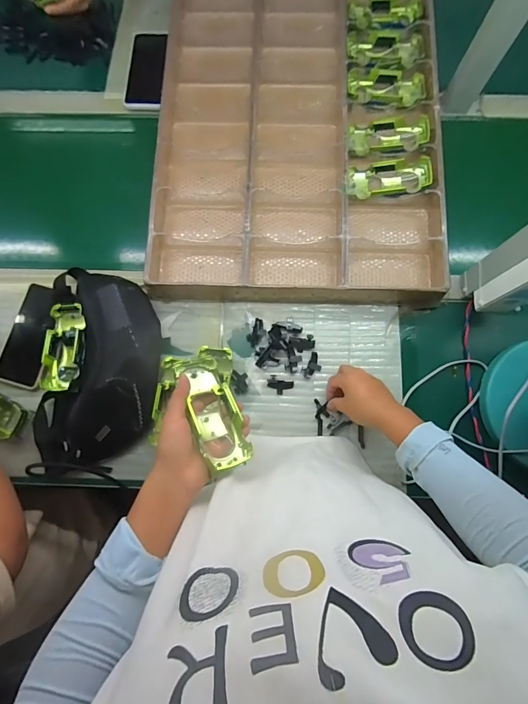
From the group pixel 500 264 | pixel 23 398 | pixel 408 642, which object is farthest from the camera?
pixel 23 398

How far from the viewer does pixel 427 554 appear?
21.9 centimetres

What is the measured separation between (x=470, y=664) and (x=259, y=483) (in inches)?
8.80

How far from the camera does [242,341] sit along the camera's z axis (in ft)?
1.922

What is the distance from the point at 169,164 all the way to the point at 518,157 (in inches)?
22.97

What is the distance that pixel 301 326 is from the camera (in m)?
0.580

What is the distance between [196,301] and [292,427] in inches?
9.78

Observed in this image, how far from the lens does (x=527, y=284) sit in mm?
443

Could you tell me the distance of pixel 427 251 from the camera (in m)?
0.589

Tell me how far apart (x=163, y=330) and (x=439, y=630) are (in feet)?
1.666

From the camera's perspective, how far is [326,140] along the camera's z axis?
24.52 inches

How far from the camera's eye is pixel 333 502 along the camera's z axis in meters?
0.310

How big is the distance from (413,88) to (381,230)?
0.836 feet

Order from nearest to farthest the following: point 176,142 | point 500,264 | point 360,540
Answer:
1. point 360,540
2. point 500,264
3. point 176,142

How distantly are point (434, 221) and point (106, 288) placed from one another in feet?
1.734

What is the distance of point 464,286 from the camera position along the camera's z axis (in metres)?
0.578

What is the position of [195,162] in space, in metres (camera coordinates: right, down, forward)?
(-0.117, -0.322, 0.624)

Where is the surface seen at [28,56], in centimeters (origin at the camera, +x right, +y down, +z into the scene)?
(-43.6, -54.7, 67.8)

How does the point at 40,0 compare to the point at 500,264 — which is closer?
the point at 500,264

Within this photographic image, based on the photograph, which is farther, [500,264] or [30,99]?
[30,99]

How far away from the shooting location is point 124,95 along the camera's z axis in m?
0.642

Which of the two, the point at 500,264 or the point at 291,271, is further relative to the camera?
the point at 291,271

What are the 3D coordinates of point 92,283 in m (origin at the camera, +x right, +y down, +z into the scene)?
(-0.262, -0.105, 0.561)
